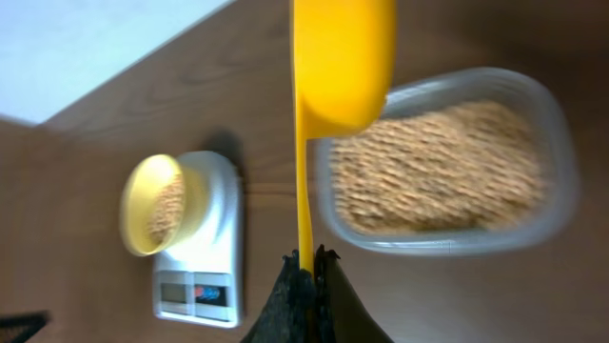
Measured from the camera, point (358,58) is 0.107 metres away.
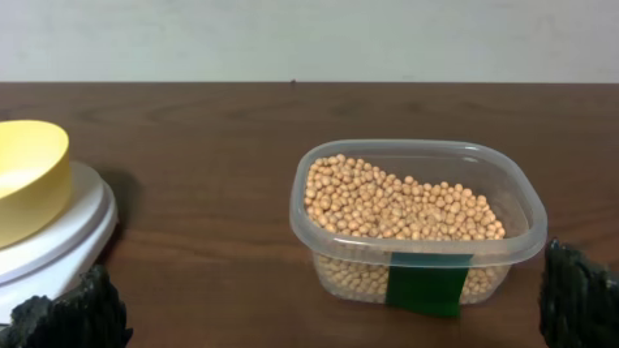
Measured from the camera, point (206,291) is 0.308 metres away.
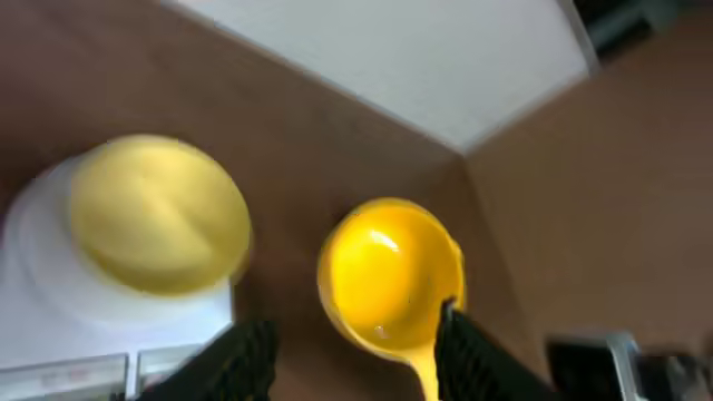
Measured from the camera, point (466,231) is 0.791 metres away.
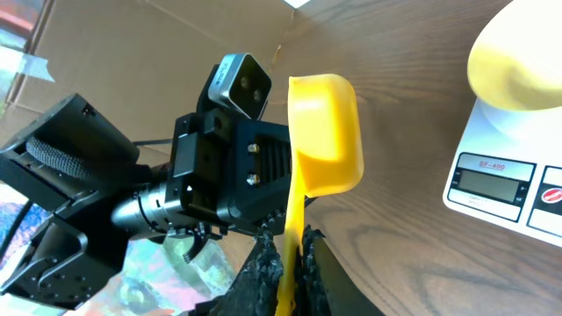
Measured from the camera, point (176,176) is 0.161 metres away.
